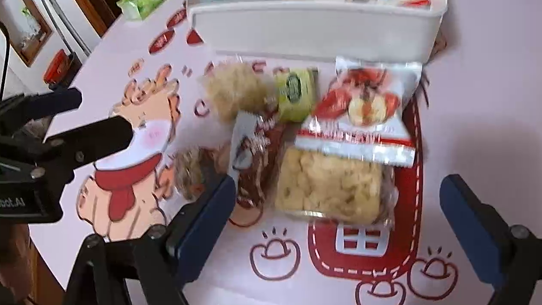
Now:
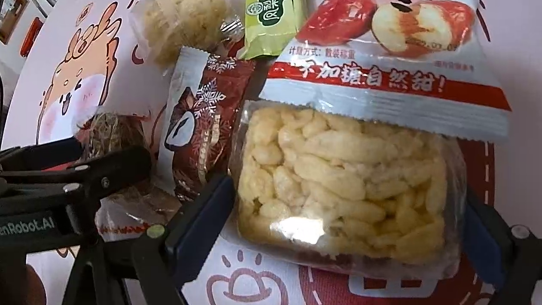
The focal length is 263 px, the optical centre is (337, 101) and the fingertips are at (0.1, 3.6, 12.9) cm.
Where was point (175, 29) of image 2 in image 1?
[236, 101]
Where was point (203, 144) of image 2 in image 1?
[259, 167]
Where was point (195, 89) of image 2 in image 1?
[250, 137]
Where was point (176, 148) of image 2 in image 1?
[241, 169]
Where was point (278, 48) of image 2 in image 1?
[299, 117]
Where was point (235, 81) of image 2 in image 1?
[276, 134]
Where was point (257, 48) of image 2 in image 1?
[287, 116]
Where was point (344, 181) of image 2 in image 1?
[331, 179]
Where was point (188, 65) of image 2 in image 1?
[244, 123]
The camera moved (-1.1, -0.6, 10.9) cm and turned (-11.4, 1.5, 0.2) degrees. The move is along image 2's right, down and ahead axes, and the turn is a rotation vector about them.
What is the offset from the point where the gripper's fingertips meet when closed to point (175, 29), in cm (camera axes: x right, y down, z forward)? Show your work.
In image 1: (236, 101)
Lens distortion: too large to triangulate
Depth by eye ≈ 12.7 cm
Right of the camera ≈ -9.3 cm
Down from the camera ≈ -4.2 cm
From the fingertips = (right, down, depth) - fingertips = (-9.3, -4.2, 12.7) - (0.1, 3.6, 12.9) = (-9.4, -7.8, -0.2) cm
If I closed now, would that point be between the fingertips? no
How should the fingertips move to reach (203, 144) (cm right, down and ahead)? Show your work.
In image 1: (259, 167)
Lens distortion: too large to triangulate
Depth by eye ≈ 11.0 cm
Right of the camera ≈ -6.2 cm
Down from the camera ≈ 2.0 cm
From the fingertips = (right, down, depth) - fingertips = (-6.2, 2.0, 11.0) - (0.1, 3.6, 12.9) = (-6.3, -1.6, -1.9) cm
If I closed now, would that point be between the fingertips? no
